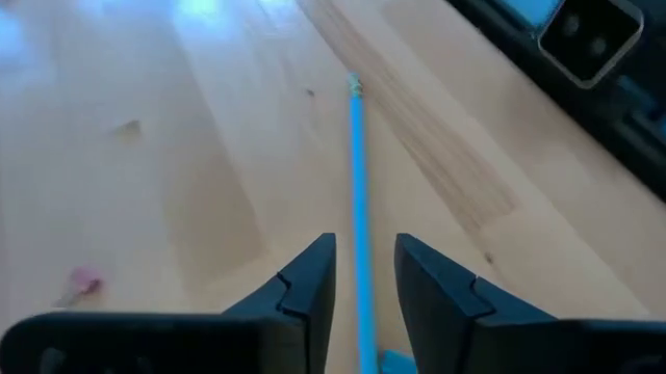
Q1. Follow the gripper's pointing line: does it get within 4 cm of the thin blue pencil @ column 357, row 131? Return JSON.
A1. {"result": true}

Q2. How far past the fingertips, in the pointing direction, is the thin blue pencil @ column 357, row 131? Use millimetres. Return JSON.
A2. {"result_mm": 109}

